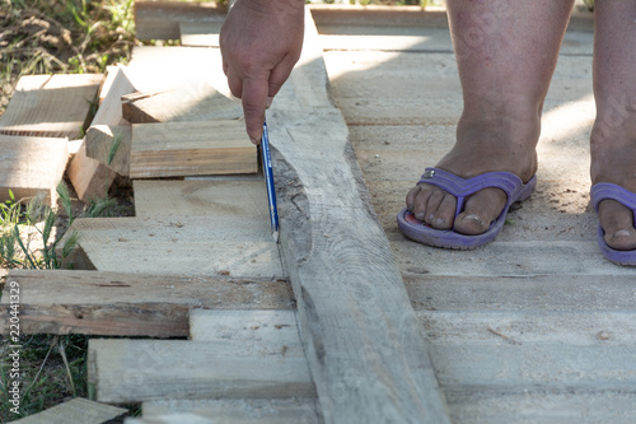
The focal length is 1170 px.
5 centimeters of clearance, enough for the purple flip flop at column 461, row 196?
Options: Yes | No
No
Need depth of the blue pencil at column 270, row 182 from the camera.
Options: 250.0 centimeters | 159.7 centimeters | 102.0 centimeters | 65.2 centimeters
159.7 centimeters
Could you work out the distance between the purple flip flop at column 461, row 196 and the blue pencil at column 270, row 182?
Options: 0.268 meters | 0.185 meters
0.268 meters
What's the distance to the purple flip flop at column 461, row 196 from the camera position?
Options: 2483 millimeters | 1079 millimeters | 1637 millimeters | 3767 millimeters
1637 millimeters
